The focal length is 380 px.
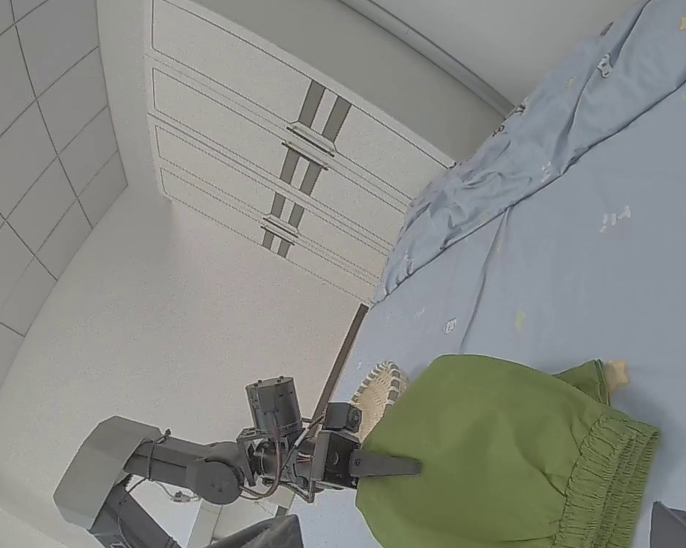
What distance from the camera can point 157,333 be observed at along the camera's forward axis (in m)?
3.559

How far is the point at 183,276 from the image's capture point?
375.5 centimetres

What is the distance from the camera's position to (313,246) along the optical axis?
248.5cm

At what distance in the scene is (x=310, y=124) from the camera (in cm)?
165.0

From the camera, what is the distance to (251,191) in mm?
2262

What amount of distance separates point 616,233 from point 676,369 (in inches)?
8.90

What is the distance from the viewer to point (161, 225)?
3861 millimetres

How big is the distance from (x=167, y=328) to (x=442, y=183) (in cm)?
314.0

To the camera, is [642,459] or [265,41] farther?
[265,41]

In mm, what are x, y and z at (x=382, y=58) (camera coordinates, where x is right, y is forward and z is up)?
(122, 1553, 926)

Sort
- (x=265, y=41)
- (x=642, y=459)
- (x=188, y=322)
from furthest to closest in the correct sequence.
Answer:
(x=188, y=322) > (x=265, y=41) > (x=642, y=459)

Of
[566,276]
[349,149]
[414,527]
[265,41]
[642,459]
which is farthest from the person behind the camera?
[349,149]

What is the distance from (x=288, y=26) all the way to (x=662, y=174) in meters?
1.528

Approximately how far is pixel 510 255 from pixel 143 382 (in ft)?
11.931

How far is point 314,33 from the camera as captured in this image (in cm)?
148.7

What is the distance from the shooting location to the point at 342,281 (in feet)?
8.830

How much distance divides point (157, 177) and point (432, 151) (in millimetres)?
1902

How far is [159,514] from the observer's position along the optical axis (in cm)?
299.9

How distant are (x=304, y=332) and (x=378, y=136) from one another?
8.451 feet

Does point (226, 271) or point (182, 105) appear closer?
point (182, 105)

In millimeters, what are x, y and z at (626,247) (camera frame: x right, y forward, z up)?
(331, 367, 43)

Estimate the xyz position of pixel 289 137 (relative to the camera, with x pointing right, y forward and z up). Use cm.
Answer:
(-26.1, 176.3, 62.1)
